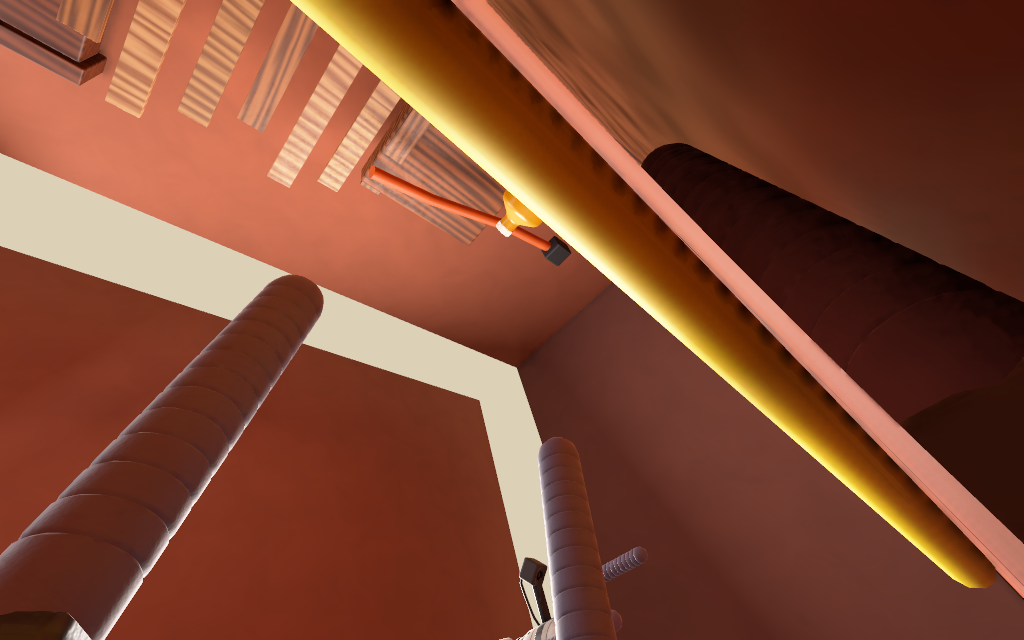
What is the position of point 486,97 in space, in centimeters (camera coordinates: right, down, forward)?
(-0.4, -3.4, 6.3)

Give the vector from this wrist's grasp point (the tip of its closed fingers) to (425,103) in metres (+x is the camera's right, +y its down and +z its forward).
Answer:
(-0.011, -0.034, -0.076)

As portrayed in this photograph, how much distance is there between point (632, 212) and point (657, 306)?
0.022 m

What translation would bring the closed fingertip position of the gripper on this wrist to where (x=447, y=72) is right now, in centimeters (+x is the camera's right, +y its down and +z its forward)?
(-0.7, -3.7, -8.0)

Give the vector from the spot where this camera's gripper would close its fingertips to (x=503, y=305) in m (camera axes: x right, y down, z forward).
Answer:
(-0.088, -0.153, 4.194)

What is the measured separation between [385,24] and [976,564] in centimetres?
26.0

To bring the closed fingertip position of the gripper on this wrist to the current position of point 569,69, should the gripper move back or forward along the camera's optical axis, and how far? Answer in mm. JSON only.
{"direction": "forward", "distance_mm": 410}

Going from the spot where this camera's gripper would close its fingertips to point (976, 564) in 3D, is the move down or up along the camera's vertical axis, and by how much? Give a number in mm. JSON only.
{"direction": "down", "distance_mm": 94}

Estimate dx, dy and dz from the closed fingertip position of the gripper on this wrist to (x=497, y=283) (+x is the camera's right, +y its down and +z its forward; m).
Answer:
(-0.143, -0.365, 3.967)

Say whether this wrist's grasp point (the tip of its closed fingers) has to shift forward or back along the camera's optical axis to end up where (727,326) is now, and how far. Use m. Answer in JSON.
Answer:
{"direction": "back", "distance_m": 0.051}

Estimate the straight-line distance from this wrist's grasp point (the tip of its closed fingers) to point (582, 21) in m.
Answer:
0.241

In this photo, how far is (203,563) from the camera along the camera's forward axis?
2.524 metres

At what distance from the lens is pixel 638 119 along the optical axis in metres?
0.405

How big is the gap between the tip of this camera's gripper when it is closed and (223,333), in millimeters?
79

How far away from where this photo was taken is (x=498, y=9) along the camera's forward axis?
2.339 ft

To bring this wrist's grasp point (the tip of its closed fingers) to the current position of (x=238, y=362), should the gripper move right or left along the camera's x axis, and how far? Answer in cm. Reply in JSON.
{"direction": "left", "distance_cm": 5.8}

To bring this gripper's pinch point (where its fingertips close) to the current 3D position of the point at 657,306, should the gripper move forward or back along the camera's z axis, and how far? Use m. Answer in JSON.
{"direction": "back", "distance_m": 0.054}

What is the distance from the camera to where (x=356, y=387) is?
428.5 centimetres

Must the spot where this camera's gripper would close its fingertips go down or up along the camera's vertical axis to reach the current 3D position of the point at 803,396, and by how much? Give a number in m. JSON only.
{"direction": "down", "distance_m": 0.019}
